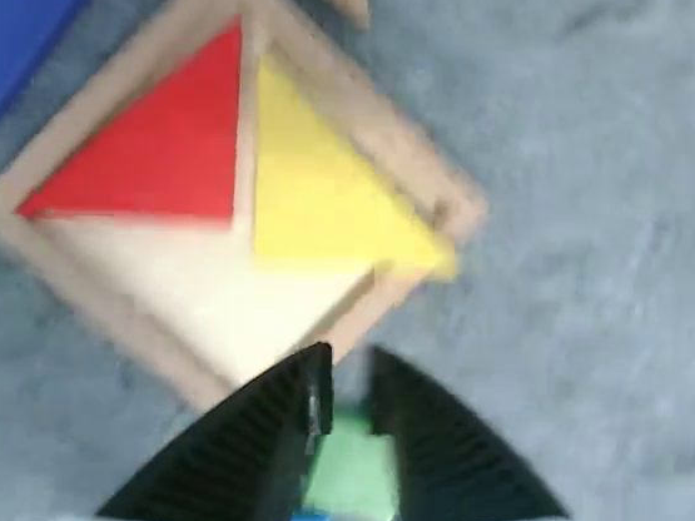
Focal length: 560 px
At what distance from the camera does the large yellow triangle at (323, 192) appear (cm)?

19 centimetres.

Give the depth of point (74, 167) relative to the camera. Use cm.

19 centimetres, roughly.

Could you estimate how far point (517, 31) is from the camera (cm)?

Estimated at 19 centimetres.

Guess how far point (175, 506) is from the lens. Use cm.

Point (175, 506) sits about 8 centimetres away.

